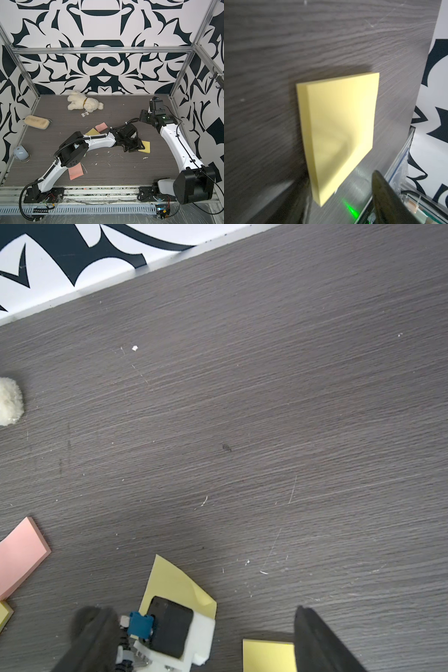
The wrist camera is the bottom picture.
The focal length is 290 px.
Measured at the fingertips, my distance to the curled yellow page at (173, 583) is 21.5 centimeters.
